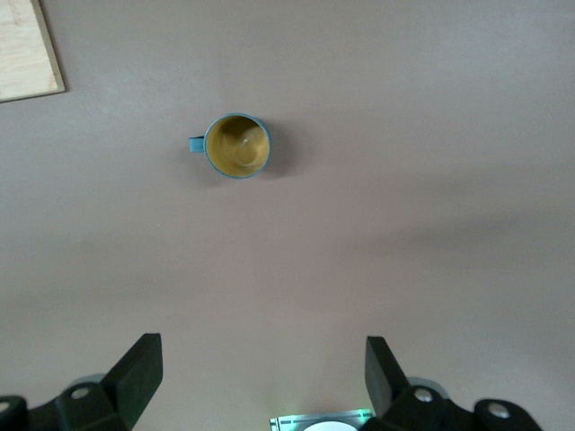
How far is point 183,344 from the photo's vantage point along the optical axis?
62.6cm

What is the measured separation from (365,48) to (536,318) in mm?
539

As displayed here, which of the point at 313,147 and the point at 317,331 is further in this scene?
the point at 317,331

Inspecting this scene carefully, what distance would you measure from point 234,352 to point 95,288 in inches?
10.54

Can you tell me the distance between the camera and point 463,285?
1.921ft

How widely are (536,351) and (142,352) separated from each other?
28.55 inches

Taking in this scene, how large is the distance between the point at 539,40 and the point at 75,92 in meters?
0.665

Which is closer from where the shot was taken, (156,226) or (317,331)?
(156,226)

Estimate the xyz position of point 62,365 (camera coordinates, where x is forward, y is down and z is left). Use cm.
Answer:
(64.1, 27.6, 42.4)

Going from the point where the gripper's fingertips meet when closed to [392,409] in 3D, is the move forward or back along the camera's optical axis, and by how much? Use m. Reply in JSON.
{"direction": "back", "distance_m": 0.064}

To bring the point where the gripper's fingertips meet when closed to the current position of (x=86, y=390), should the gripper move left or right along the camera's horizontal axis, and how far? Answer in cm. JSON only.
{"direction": "left", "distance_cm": 5.3}

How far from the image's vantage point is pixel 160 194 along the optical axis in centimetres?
54.9

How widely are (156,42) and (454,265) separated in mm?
572

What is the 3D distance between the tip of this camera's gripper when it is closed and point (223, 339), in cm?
49.8

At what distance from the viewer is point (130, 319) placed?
613mm

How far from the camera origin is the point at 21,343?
2.064ft

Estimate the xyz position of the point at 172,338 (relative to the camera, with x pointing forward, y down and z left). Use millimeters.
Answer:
(622, 218, 210)

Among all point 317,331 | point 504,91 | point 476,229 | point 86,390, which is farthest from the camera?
point 317,331

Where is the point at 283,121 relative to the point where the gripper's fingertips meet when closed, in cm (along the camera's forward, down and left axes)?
(35.1, -20.1, -0.1)

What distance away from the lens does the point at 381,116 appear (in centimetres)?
51.1

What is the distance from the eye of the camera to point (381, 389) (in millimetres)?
121

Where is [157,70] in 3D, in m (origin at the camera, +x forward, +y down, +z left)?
(0.497, -0.211, 0.190)

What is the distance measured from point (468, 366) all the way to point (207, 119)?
625 mm

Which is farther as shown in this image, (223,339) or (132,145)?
(223,339)

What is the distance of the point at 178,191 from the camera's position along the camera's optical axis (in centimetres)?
54.7

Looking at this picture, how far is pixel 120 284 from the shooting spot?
0.593 m

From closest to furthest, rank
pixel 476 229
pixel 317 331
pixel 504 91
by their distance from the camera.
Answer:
pixel 504 91 → pixel 476 229 → pixel 317 331
